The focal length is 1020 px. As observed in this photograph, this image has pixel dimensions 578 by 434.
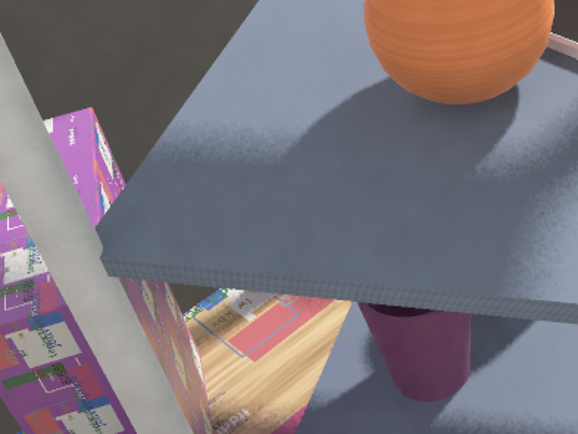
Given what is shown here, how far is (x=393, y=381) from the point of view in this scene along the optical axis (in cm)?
61.8

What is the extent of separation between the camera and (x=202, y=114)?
456 mm

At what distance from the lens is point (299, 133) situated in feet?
1.41

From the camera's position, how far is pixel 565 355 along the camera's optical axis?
60.1cm

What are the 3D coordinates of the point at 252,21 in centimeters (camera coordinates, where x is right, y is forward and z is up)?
(-1.8, 51.1, 9.6)

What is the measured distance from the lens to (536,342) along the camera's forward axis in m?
0.61

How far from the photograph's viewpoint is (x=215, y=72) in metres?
0.48

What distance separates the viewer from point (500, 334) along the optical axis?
2.052 feet

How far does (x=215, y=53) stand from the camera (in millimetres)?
977

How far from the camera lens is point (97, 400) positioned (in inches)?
18.86
